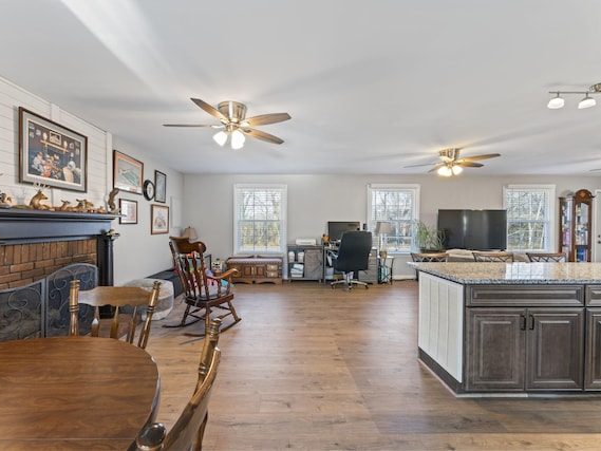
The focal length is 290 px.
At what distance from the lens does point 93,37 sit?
171 centimetres

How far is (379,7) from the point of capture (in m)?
1.57

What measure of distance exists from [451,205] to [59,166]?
6.96 meters

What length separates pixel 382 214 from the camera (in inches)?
259

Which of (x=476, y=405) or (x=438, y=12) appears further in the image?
(x=476, y=405)

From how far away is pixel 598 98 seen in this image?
8.91ft

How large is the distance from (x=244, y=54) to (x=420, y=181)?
18.3 ft

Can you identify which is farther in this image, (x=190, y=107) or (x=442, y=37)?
(x=190, y=107)

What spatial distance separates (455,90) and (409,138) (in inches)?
54.3

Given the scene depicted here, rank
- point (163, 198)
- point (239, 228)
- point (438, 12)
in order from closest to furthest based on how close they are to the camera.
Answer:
point (438, 12), point (163, 198), point (239, 228)

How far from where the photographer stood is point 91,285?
3.06 m

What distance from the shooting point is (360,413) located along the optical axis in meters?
1.92

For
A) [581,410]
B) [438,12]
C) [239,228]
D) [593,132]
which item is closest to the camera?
[438,12]

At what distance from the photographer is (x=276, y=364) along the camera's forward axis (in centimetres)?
252

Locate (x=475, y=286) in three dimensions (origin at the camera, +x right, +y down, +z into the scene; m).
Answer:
(1.24, 0.43, 2.09)

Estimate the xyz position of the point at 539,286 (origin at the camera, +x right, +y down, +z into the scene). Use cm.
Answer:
(169, 43, 212)

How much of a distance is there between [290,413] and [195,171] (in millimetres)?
5302

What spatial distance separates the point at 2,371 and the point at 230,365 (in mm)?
1750

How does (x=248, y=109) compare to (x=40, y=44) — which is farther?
(x=248, y=109)

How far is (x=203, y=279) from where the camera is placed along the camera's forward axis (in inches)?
123

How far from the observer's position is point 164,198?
17.3 ft

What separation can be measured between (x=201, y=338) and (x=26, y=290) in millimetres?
1583

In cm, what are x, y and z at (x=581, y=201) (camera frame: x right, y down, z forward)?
(605, -53, 649)
